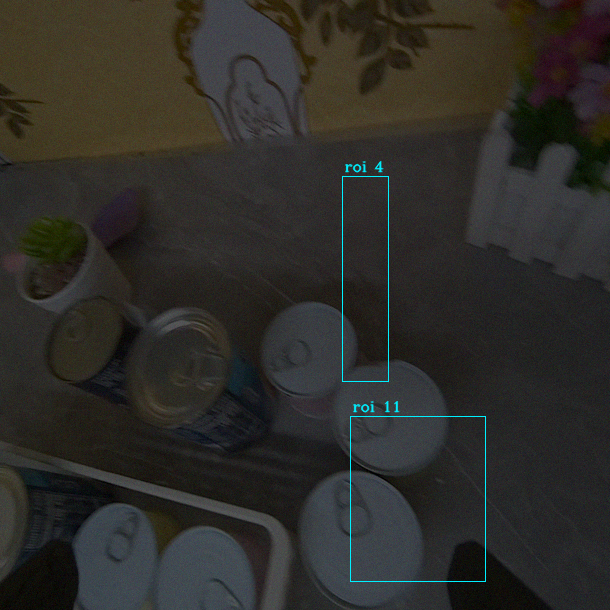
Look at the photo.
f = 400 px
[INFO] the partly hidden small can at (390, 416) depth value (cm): 27.8
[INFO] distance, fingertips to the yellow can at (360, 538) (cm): 18.7
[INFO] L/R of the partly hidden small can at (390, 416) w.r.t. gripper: right
